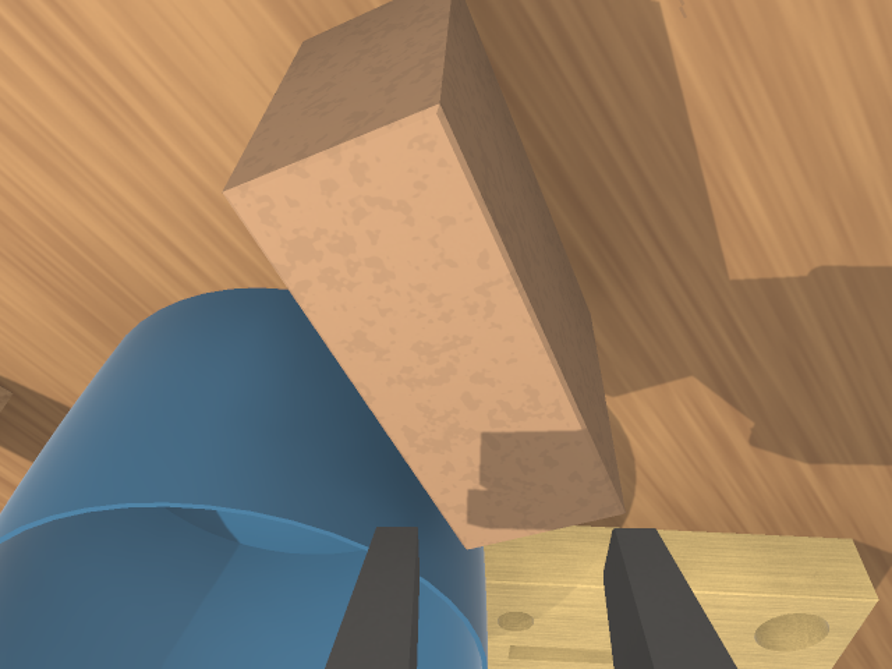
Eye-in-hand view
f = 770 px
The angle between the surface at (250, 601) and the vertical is 4°.
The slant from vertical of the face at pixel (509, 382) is 90°.
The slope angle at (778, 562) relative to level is 90°.
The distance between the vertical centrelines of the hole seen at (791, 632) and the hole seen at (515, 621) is 0.09 meters.
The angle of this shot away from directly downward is 39°.
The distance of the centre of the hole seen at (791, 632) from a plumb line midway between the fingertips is 0.17 meters.
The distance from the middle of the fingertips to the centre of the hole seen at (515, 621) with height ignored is 0.13 meters.
